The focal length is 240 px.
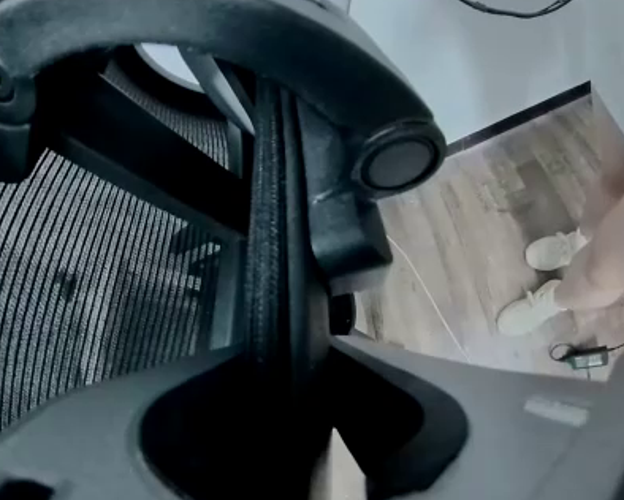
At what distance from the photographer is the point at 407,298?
0.996 meters

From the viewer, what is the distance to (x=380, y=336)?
1019 millimetres

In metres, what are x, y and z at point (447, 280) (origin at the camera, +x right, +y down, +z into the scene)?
(0.548, 0.131, 0.920)

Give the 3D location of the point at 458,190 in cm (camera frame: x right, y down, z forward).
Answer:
(65.6, -25.1, 97.2)

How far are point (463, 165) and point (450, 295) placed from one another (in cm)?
58.4

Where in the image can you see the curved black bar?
(189, 7)

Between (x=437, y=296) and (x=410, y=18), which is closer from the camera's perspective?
(x=410, y=18)

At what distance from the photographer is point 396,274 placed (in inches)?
41.36

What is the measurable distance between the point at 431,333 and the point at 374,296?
0.290 m

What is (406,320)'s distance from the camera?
0.976 meters

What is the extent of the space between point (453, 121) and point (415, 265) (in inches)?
25.56

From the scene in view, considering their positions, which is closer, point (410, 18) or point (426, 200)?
point (410, 18)

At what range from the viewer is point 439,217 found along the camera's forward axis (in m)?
0.996

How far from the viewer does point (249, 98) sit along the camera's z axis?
136mm

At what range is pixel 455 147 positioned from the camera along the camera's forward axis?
0.985 m

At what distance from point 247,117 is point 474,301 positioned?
39.64 inches

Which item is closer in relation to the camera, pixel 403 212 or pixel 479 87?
pixel 479 87

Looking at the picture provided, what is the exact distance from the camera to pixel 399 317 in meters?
0.995
